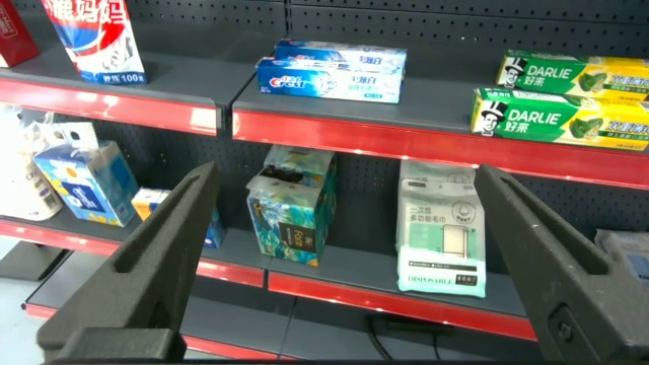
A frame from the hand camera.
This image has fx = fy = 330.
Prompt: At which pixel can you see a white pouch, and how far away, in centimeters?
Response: <439, 238>, 68.7 centimeters

